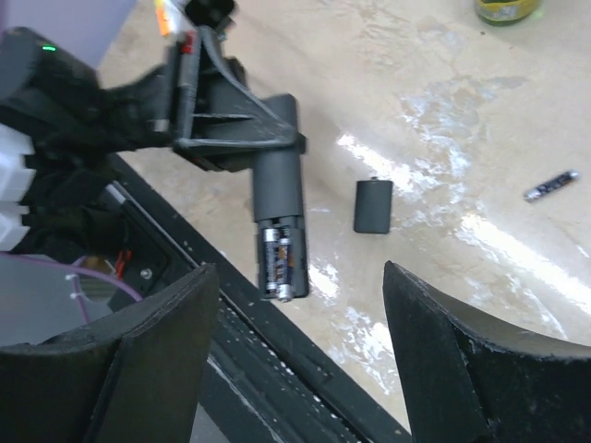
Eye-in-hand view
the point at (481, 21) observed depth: 36.6cm
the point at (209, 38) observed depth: 27.6cm
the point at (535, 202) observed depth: 32.6cm
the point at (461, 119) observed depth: 36.1cm
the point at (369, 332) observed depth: 36.9cm
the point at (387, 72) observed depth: 39.9cm
